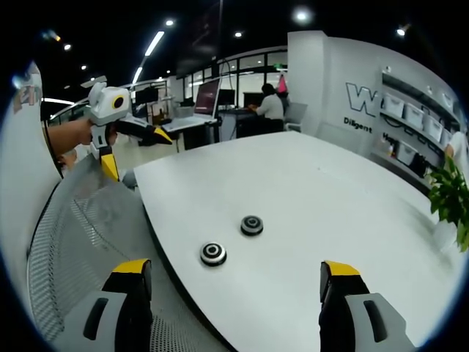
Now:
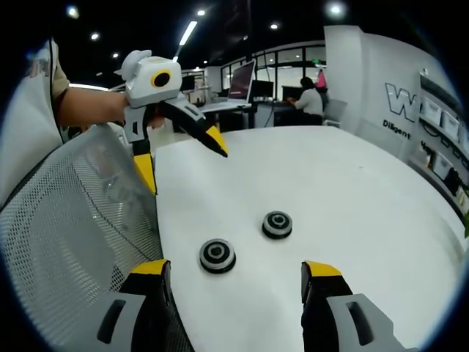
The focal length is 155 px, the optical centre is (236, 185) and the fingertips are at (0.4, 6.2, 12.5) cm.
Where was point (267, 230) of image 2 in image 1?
[245, 230]
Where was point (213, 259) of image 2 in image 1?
[211, 256]
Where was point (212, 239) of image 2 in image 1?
[207, 242]
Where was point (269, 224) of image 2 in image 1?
[246, 225]
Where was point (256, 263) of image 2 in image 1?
[241, 256]
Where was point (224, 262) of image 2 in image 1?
[219, 257]
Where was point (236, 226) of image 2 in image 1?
[217, 229]
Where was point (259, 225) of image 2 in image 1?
[237, 227]
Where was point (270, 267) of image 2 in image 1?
[252, 256]
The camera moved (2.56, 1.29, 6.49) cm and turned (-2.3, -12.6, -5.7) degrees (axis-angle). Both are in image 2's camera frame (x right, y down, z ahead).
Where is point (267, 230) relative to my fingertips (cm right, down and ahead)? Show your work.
Match in image 1: (245, 230)
Lens distortion: small
With the camera's turn undone = (245, 230) rotated by (2.3, 12.6, 5.7) degrees = (275, 227)
Parallax in x = 275 - 267 = 8 px, too small to triangulate
Depth by eye ≈ 20.5 cm
Right of the camera ≈ 4.3 cm
Down from the camera ≈ 6.2 cm
From the fingertips = (right, down, depth) - fingertips = (4.3, 6.2, 20.5) - (0.4, 6.2, 12.5) = (3.9, 0.0, 8.0) cm
Is that point where the fingertips would close? no
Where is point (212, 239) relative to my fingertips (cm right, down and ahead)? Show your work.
Match in image 1: (207, 242)
Lens distortion: too large to triangulate
Depth by eye ≈ 18.8 cm
Right of the camera ≈ -3.0 cm
Down from the camera ≈ 6.9 cm
From the fingertips = (right, down, depth) - fingertips = (-3.0, 6.9, 18.8) - (0.4, 6.2, 12.5) = (-3.4, 0.7, 6.3) cm
Is that point where the fingertips would close? no
